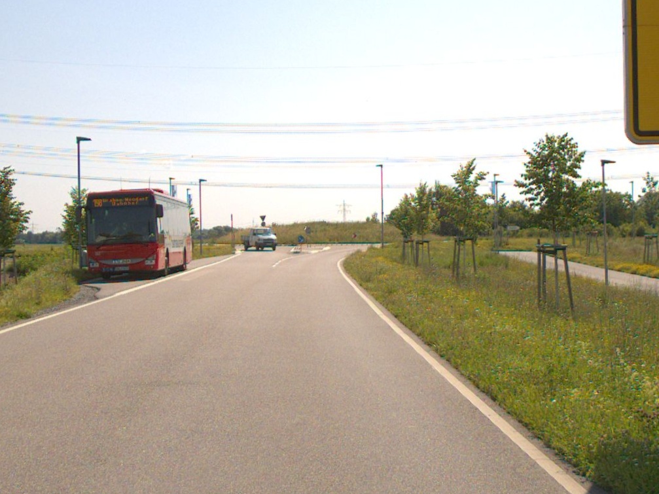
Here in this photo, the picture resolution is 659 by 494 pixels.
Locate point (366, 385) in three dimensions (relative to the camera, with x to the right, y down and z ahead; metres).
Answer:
(0.37, 1.36, 10.86)

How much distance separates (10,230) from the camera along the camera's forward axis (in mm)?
37077

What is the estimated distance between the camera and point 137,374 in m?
11.5

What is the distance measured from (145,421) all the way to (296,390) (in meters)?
2.10

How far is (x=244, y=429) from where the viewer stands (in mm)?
8093

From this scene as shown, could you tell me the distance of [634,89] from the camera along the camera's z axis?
8.72 meters

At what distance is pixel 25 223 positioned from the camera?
38253 millimetres

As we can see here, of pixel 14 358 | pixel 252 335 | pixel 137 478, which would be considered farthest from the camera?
pixel 252 335

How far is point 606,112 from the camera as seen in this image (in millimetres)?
8883

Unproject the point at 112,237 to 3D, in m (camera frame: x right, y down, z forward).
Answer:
(-7.53, -0.29, 36.62)

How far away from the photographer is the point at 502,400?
9.95 m

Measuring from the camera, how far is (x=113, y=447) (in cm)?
762

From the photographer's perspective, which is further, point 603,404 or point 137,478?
point 603,404

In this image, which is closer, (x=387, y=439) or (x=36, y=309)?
(x=387, y=439)

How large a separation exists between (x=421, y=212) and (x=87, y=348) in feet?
124

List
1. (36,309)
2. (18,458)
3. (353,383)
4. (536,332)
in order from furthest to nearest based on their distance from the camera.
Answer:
(36,309) → (536,332) → (353,383) → (18,458)

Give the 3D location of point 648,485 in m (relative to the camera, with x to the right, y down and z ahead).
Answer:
(1.85, 1.32, 6.15)

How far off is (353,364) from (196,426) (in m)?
4.40

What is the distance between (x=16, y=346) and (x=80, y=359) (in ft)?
6.12

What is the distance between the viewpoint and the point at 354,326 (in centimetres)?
1790

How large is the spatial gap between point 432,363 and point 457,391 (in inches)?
91.2

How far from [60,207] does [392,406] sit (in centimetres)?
4408

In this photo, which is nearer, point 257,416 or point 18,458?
point 18,458
